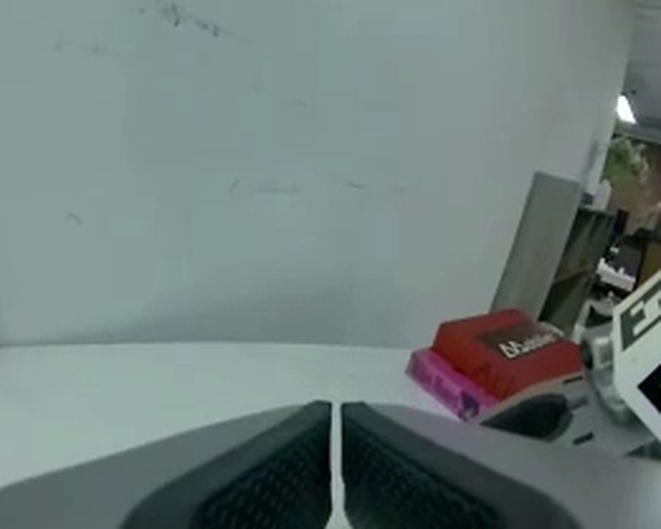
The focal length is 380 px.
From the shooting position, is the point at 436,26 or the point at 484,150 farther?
the point at 484,150

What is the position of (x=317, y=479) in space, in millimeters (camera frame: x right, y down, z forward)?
(-3, 61, 103)

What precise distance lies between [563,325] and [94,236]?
1.72 metres

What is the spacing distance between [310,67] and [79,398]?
1.301 ft

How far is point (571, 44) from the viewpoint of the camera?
34.17 inches

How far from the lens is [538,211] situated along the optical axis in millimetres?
950

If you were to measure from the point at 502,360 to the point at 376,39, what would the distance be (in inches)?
16.05

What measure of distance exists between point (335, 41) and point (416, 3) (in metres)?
0.16

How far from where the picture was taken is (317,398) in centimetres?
36.8

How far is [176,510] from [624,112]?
229.35 inches

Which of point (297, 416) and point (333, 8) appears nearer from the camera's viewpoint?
point (297, 416)

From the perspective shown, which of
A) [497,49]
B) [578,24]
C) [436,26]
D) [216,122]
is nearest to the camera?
[216,122]

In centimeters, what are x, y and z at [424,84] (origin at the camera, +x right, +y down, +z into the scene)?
(14.2, -26.6, 52.3)

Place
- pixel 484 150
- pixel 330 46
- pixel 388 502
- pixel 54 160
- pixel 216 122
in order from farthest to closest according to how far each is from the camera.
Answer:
pixel 484 150, pixel 330 46, pixel 216 122, pixel 54 160, pixel 388 502

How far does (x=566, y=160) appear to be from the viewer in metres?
1.11

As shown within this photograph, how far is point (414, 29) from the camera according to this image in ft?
1.53

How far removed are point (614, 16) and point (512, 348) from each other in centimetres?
155.3

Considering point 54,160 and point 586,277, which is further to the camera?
point 586,277

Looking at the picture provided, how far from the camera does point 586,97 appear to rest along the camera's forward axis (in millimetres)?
1088

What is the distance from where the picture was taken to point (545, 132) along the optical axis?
0.92 metres

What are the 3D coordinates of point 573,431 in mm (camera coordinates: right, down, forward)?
(129, 92, 181)

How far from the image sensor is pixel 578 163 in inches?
48.80

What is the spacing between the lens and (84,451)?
0.774 feet
